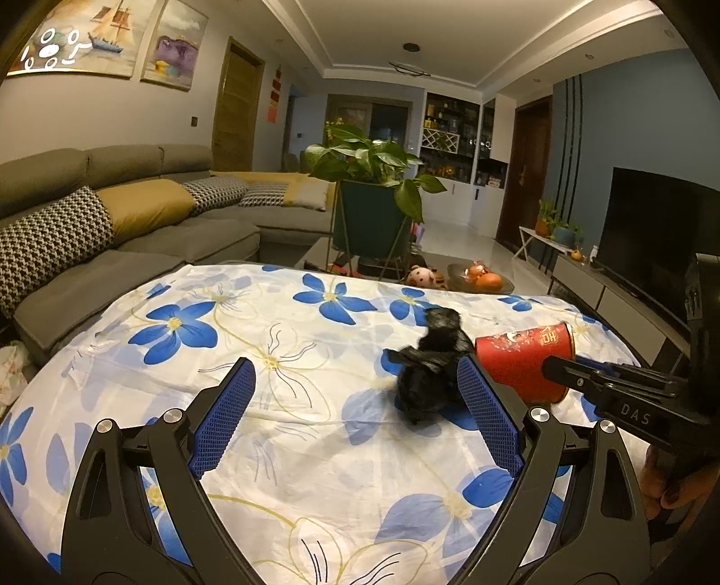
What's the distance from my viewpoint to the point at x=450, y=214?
451 cm.
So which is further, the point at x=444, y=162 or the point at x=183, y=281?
The point at x=444, y=162.
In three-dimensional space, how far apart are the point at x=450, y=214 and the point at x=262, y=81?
368 cm.
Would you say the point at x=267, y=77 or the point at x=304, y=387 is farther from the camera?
The point at x=267, y=77.
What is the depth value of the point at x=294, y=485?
12 cm.
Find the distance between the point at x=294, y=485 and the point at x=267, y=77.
401 cm.
